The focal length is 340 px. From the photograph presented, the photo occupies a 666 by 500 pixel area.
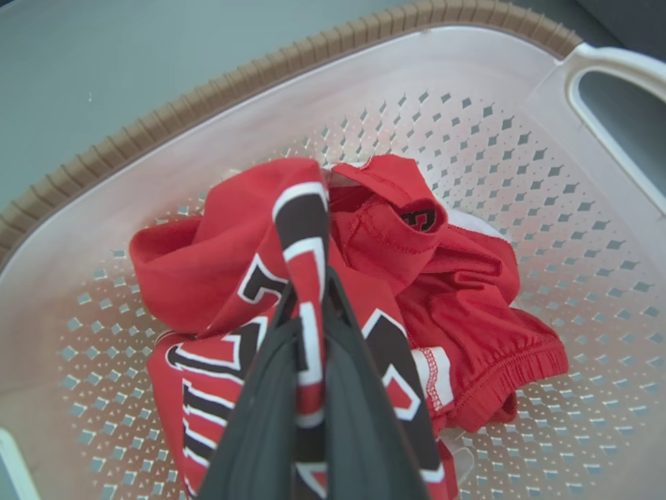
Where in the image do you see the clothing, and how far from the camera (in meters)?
[462,334], 0.181 meters

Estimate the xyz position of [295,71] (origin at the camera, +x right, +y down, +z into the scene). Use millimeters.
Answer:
(-16, -79, 148)

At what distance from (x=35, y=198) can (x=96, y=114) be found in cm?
20.8

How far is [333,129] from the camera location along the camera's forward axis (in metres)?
0.192

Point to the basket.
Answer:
[73,158]

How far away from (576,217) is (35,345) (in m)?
0.272

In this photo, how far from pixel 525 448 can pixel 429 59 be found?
212 millimetres

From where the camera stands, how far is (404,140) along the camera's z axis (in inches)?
8.81

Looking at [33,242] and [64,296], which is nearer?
[33,242]

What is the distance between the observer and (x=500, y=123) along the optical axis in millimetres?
194

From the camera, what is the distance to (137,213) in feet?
0.502

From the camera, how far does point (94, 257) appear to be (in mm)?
149

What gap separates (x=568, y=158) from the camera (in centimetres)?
17.8

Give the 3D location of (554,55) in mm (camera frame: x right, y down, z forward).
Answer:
(102, -90, 159)

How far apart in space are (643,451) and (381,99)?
0.205 metres

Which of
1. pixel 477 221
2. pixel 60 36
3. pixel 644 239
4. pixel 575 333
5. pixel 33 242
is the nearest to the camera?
pixel 33 242

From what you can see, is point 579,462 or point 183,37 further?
point 183,37

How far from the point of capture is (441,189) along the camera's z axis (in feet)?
0.821

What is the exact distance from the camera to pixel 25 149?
0.848ft
